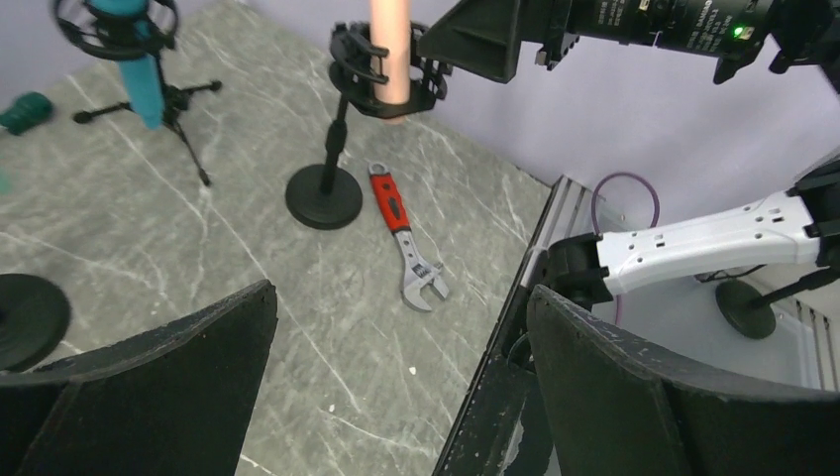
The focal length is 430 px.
<question>Pushing the microphone located at (124, 29) rightward: does that bring it nearer the image centre?</question>
<answer>Yes.</answer>
<question>Suppose someone stood far beyond both objects, looking straight back toward the camera. Which would be farther from them, the wrench located at (421, 273) or the microphone located at (124, 29)?</question>
<answer>The microphone.</answer>
<question>Horizontally in the camera view, the space between the microphone located at (124, 29) and the wrench located at (421, 273) lies on which side of the wrench located at (421, 273), left or right?</question>
<answer>Left.</answer>
<question>Switching sharp focus from the wrench located at (421, 273) to the microphone located at (124, 29), should the focus distance move nearer or farther?</question>
<answer>Nearer.</answer>
